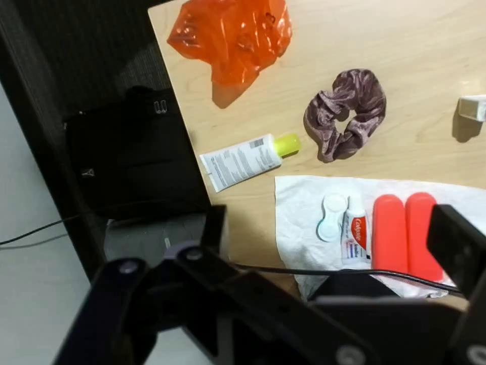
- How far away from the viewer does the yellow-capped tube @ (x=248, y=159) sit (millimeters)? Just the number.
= 452
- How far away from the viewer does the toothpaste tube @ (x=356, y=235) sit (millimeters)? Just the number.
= 478
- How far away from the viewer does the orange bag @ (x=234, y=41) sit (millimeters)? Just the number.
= 403
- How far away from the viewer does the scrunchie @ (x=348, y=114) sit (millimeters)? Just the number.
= 447
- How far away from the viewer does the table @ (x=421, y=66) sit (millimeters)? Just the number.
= 425
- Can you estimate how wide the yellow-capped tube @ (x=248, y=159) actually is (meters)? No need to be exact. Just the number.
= 0.04
